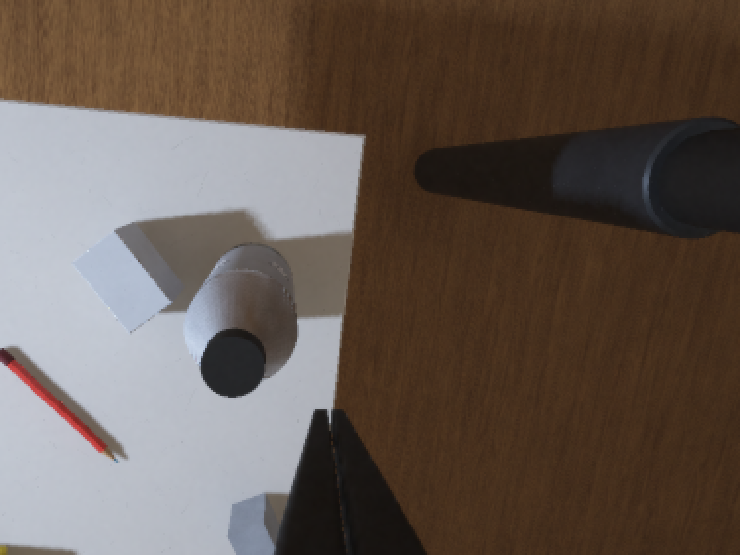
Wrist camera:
(1) How far does the camera sit from the bottle at 239,313?
Solution: roughly 268 millimeters
(2) How far does the camera sit from the box at 128,276?
Solution: roughly 355 millimeters
(3) How far does the camera sit from the surface at 400,97?
Solution: roughly 1094 millimeters
(4) How far does the camera sit from the block at 252,534?
Solution: roughly 420 millimeters
(5) How far does the camera sit from the pencil at 54,402?
Solution: roughly 408 millimeters
(6) How far does the camera sit from the surface at 323,296?
Solution: roughly 435 millimeters
